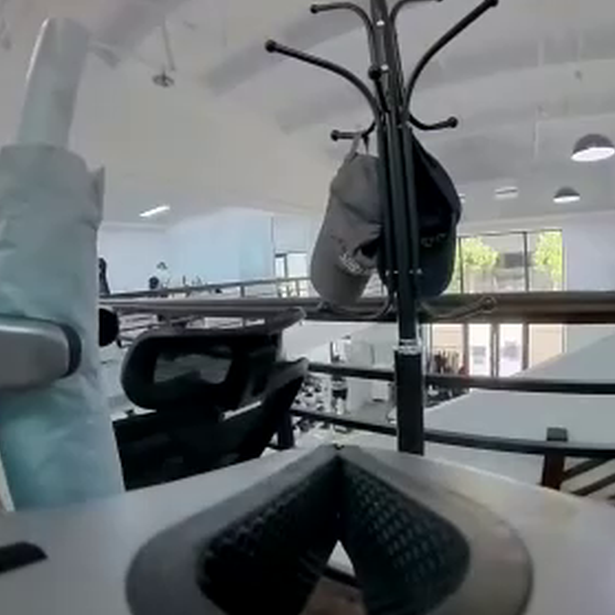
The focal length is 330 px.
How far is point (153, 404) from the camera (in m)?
0.477
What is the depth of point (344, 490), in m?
0.098
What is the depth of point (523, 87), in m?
3.429
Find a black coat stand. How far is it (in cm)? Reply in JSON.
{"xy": [393, 122], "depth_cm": 51.0}
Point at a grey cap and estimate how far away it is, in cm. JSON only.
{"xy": [349, 239], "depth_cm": 52.9}
